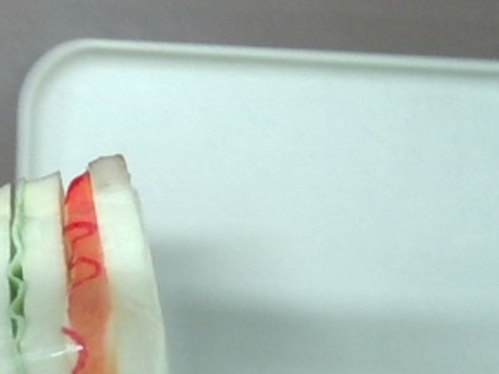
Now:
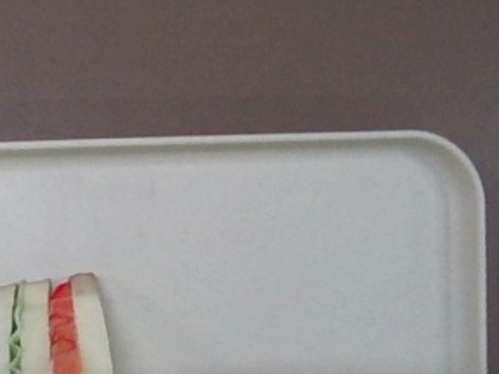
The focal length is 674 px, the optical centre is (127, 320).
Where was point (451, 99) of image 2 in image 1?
out of view
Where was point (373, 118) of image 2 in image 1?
out of view
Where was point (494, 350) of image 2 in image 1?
out of view
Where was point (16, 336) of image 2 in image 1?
moved
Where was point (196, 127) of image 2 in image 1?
out of view
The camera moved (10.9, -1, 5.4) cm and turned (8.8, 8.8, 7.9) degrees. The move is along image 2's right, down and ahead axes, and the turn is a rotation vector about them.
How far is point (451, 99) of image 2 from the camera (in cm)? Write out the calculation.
Same point in image 1: out of view, so can't triangulate
Depth ≈ 30.3 cm
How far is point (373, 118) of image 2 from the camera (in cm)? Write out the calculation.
Same point in image 1: out of view, so can't triangulate
Depth ≈ 30.0 cm
